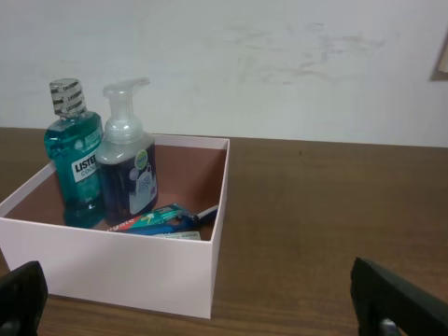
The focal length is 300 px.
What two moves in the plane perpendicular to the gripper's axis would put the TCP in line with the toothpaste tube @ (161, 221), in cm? Shift 3.7 cm left and 14.3 cm down.
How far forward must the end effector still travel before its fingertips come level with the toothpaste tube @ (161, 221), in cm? About 23.6 cm.
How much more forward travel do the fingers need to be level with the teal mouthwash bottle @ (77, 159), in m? It's 0.229 m.
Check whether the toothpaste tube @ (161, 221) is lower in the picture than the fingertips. No.
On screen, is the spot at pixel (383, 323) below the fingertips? Yes.
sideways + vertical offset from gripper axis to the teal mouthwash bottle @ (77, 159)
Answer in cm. Shift 12.5 cm left and 5.7 cm down.
